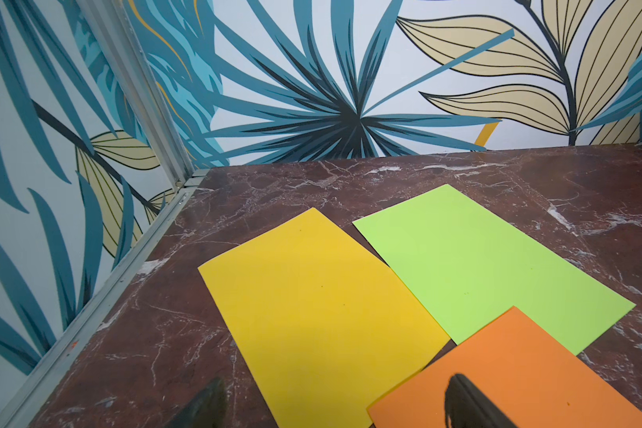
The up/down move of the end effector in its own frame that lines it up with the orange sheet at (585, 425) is 3.3 inches down.
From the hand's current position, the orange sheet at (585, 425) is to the right.
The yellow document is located 4.9 inches from the end effector's fingertips.
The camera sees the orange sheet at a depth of 6.4 inches.
